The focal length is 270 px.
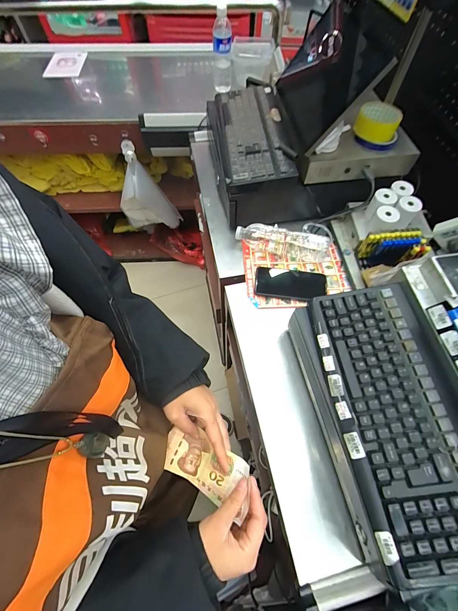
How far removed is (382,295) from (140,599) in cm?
50.1

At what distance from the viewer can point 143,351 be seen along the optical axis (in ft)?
1.11

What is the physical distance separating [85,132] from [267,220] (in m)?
0.85

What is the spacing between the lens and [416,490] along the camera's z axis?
35.1 centimetres

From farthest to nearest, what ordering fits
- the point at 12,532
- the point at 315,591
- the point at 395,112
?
the point at 395,112, the point at 315,591, the point at 12,532

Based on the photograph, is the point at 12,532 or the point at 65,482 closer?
the point at 12,532

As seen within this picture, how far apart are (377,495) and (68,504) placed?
36.4cm

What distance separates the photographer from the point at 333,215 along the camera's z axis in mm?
692

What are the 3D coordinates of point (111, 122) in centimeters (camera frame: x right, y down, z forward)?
(-43.3, -67.6, 100.7)

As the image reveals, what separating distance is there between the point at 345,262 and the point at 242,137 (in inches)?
15.77

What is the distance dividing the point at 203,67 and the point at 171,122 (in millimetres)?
1600

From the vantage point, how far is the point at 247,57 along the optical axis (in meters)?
1.00

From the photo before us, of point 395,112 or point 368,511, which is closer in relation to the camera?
point 368,511

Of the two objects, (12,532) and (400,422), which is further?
(400,422)

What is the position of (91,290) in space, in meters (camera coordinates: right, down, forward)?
(-0.127, -0.014, 0.252)

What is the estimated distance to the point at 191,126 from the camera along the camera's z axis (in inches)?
37.09

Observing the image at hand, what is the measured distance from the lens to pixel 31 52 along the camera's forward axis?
4.181ft

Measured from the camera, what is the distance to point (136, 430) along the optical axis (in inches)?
13.13

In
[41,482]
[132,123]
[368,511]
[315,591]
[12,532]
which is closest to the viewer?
[12,532]

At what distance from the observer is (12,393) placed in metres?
0.20

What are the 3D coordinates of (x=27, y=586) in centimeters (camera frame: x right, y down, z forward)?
(-12.5, 17.4, 16.9)

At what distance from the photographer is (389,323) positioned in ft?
1.46

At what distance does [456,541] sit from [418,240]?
50.6cm
